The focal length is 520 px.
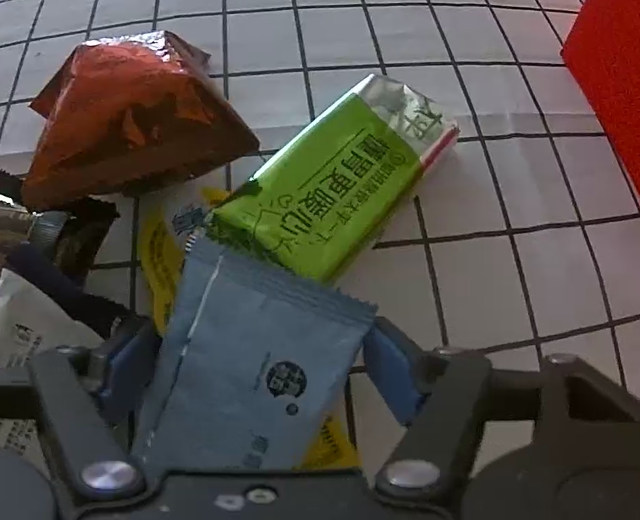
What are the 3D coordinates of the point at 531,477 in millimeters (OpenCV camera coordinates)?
(27, 28, 58)

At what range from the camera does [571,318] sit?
194 mm

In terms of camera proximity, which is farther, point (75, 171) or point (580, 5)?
point (580, 5)

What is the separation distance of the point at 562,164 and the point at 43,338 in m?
0.228

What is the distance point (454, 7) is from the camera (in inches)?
10.31

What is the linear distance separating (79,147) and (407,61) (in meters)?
0.164

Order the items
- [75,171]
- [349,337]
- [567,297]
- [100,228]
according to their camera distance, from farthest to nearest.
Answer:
1. [567,297]
2. [100,228]
3. [75,171]
4. [349,337]

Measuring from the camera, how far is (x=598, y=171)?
223 mm

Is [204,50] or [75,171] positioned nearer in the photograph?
[75,171]

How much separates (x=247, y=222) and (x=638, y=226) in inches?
7.23

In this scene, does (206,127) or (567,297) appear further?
(567,297)

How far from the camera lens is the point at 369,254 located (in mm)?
200

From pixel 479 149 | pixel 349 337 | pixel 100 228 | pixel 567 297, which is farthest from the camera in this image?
pixel 479 149

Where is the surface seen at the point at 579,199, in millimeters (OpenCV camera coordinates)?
(121, -25, 216)

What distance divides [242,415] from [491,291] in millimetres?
115

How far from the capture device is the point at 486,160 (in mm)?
222

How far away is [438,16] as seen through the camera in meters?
0.258

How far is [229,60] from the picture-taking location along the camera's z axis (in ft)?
0.776

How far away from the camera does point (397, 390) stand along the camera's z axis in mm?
107

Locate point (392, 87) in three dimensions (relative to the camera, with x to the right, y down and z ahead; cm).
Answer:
(3.2, -7.2, 20.8)

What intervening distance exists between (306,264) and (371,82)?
90mm

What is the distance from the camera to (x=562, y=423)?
0.069 meters

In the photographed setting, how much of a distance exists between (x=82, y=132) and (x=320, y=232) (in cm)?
8.6
